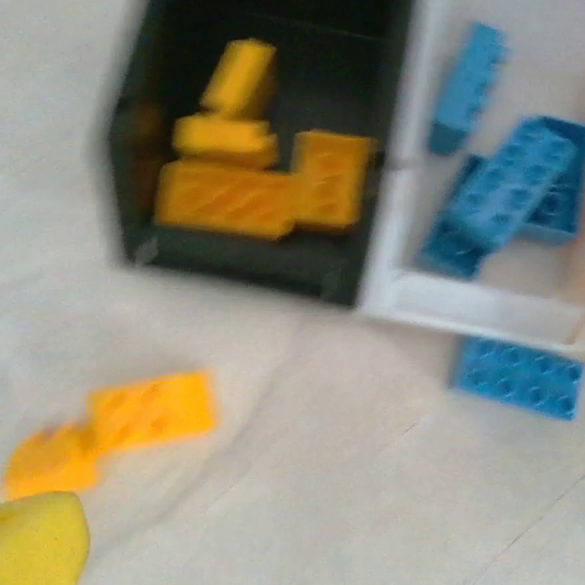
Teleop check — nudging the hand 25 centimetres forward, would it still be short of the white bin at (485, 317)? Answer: No
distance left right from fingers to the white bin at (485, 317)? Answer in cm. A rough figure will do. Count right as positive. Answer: +7
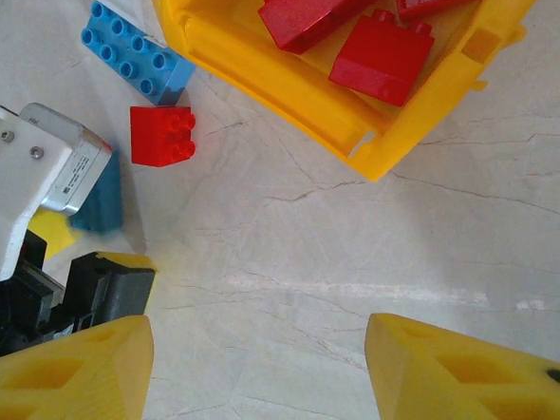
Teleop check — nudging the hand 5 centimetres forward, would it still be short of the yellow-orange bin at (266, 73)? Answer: Yes
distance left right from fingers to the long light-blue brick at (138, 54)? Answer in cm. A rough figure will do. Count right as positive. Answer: -6
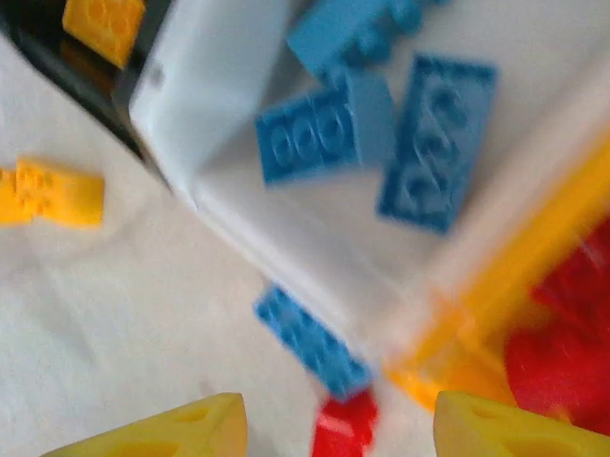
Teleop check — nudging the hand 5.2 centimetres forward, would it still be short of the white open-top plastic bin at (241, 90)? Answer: Yes
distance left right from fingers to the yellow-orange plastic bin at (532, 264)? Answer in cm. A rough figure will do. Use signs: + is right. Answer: +5
